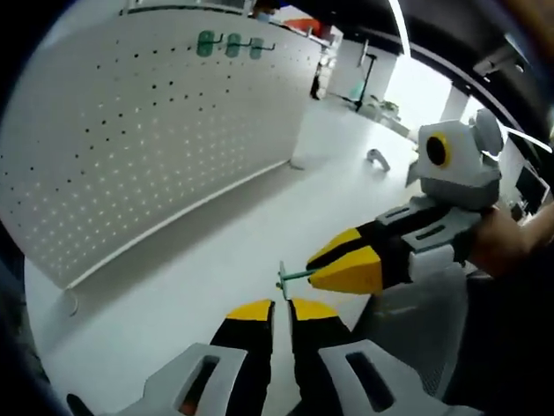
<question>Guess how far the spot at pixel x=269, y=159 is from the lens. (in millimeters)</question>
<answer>498 millimeters</answer>
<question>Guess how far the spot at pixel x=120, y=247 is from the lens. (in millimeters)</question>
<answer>253 millimeters</answer>
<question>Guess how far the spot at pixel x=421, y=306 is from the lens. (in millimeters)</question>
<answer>268 millimeters</answer>
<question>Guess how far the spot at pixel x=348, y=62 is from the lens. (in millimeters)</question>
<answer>3170 millimeters</answer>
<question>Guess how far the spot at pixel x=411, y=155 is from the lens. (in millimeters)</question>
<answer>1042 millimeters</answer>
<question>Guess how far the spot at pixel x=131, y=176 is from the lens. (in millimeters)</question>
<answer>219 millimeters</answer>
